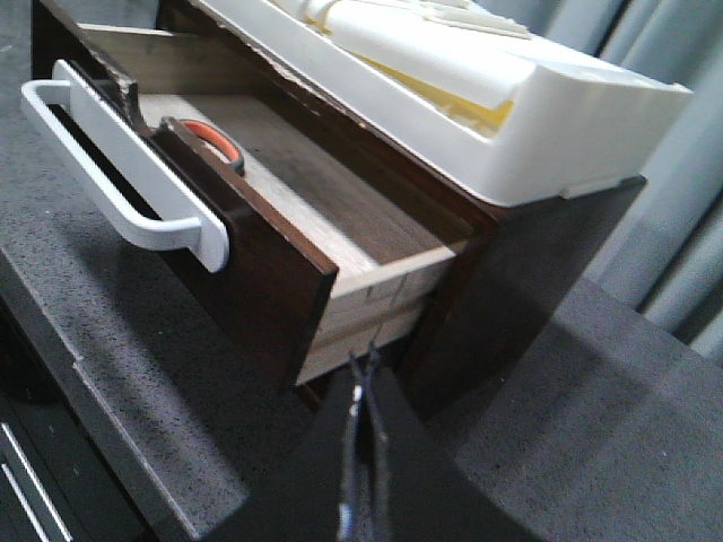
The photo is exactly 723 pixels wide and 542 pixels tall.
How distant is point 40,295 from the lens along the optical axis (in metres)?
0.418

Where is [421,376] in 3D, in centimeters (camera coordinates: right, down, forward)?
(3.6, 7.5, 35.5)

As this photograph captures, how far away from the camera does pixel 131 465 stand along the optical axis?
0.349 m

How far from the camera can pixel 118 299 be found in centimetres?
44.1

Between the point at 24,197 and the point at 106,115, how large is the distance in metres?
0.255

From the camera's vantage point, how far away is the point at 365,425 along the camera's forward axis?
0.307 feet

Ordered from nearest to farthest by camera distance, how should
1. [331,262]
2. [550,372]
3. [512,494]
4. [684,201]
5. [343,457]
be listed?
[343,457]
[331,262]
[512,494]
[550,372]
[684,201]

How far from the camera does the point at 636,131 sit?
0.378 metres

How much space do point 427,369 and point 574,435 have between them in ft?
0.721

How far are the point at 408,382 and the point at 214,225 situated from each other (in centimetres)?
16.2

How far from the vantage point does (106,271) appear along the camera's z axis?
462 millimetres

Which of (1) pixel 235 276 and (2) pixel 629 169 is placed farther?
(2) pixel 629 169

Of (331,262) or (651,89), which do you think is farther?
(651,89)

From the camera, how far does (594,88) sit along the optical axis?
0.940 feet

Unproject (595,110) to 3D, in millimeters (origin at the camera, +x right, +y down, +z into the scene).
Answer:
(125, -81, 304)

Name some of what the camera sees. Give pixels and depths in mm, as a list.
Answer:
- drawer (266, 265): 246 mm

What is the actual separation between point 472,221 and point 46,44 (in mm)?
295

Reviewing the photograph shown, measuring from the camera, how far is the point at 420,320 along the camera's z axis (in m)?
0.331
